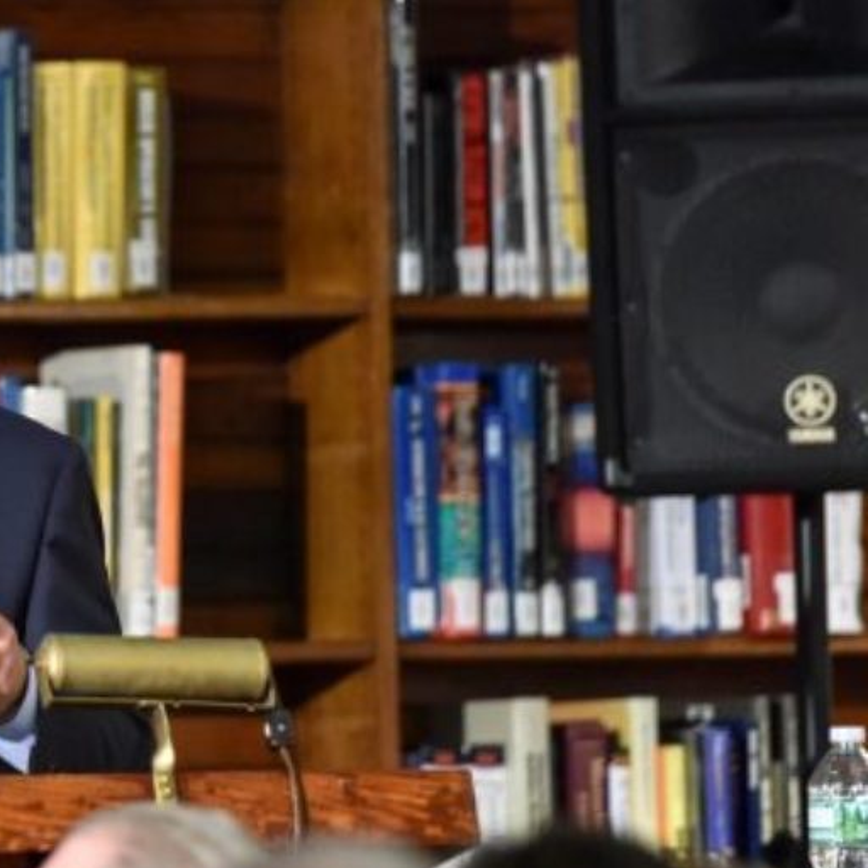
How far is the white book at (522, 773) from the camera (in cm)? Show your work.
Edges: (505, 697), (511, 835)
Real size ≈ 18.5 cm
Size in the image = √((511 - 505)² + (835 - 697)²) = 138 px
Focal length ≈ 7810 px
Distance from the camera = focal length · real size / size in the image = 7810 · 18.5 / 138 = 1047.0 cm
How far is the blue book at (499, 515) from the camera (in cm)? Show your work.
Edges: (497, 404), (496, 638)
Real size ≈ 31.3 cm
Size in the image = √((497 - 496)² + (638 - 404)²) = 234 px
Distance from the camera = focal length · real size / size in the image = 7810 · 31.3 / 234 = 1044.7 cm
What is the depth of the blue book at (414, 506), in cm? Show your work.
Edges: (412, 379), (416, 638)
Real size ≈ 34.4 cm
Size in the image = √((416 - 412)² + (638 - 379)²) = 259 px
Distance from the camera = focal length · real size / size in the image = 7810 · 34.4 / 259 = 1037.3 cm
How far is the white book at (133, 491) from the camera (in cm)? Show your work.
Edges: (125, 345), (125, 633)
Real size ≈ 37.8 cm
Size in the image = 633 - 345 = 288 px
Distance from the camera = focal length · real size / size in the image = 7810 · 37.8 / 288 = 1025.1 cm
